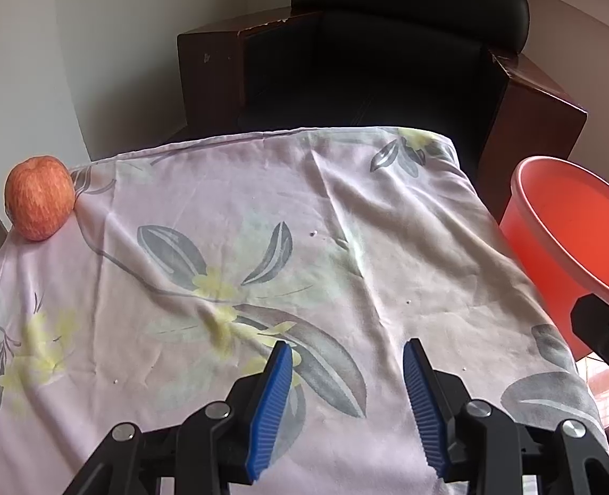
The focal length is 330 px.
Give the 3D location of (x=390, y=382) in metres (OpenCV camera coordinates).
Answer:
(0.048, 0.079, 0.174)

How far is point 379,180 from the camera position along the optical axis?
0.298 meters

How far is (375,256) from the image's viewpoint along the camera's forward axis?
0.244 metres

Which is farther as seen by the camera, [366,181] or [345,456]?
[366,181]

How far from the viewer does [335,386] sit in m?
0.176

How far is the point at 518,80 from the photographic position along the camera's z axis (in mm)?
447

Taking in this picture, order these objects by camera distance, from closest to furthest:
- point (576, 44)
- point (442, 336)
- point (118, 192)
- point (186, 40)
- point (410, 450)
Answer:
point (410, 450) < point (442, 336) < point (118, 192) < point (186, 40) < point (576, 44)

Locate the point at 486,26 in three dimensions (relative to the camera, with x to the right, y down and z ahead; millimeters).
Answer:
(537, -713, 740)

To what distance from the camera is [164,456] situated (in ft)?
0.212

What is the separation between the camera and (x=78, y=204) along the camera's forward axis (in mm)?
281

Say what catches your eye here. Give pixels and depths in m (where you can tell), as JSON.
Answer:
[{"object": "pale floral cloth", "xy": [256, 246], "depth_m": 0.249}, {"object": "apple", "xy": [39, 197]}]

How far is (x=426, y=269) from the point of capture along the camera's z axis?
0.235 meters

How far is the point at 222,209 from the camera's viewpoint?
0.275 metres

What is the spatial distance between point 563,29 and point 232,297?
1.389 metres

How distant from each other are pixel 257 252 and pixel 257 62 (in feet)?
2.085

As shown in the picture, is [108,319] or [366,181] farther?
[366,181]

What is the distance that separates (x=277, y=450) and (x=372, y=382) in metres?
0.068

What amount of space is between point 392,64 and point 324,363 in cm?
97.5
